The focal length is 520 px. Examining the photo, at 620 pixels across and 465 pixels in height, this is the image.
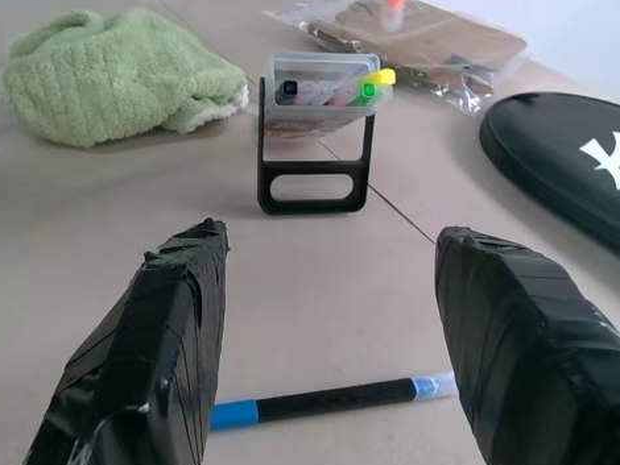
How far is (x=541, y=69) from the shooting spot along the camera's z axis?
64.7 cm

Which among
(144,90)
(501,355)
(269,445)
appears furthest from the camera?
(144,90)

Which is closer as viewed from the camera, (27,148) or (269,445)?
(269,445)

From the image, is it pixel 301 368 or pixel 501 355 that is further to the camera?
pixel 301 368

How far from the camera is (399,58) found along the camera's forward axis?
21.56 inches

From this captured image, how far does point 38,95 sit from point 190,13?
0.33 meters

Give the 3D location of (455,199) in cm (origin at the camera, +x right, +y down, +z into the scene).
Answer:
(11.4, -2.6, 41.6)

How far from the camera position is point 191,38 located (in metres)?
0.47

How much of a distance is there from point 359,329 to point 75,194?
207 mm

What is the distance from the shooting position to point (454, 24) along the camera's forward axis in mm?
620

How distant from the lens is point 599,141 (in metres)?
0.45

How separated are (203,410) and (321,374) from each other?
204 millimetres

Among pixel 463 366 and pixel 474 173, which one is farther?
pixel 474 173

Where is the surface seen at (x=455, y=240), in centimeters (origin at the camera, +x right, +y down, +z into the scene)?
(2.6, 0.1, 9.5)

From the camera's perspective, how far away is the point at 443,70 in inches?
21.09

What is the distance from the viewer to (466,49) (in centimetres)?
57.0

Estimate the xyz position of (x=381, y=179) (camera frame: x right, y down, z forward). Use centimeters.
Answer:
(5.7, -4.2, 42.0)

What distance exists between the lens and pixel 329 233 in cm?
36.2

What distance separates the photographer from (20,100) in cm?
35.8

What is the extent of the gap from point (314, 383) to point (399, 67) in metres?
0.39

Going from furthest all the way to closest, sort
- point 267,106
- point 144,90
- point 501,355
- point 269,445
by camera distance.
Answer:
point 144,90
point 267,106
point 269,445
point 501,355

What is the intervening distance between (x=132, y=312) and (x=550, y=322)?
0.170 feet

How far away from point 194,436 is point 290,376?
0.669 ft
